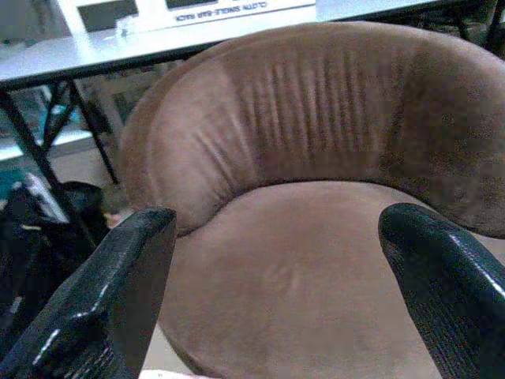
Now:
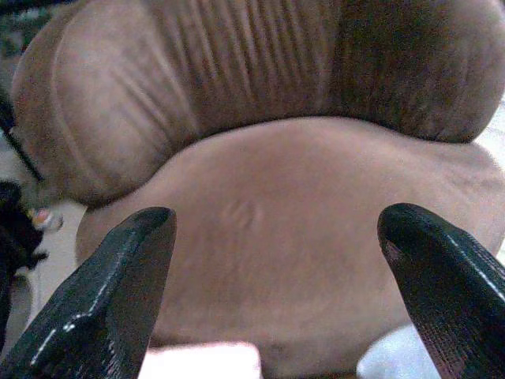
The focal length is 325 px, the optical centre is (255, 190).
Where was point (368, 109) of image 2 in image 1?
[414, 186]
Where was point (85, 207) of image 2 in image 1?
hidden
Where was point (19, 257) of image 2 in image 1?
hidden
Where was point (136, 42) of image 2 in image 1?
[216, 106]
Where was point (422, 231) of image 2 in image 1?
on the gripper
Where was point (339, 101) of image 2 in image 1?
[389, 174]
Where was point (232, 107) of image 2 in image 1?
[289, 165]
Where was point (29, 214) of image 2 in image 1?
[105, 216]
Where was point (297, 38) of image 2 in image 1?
[356, 114]
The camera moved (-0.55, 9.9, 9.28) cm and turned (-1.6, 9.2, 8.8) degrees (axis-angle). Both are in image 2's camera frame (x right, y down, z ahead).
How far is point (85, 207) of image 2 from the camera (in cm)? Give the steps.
In image 1: hidden, so can't triangulate
Depth ~ 60.1 cm
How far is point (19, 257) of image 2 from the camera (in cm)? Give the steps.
In image 1: hidden, so can't triangulate
Depth ~ 99.5 cm
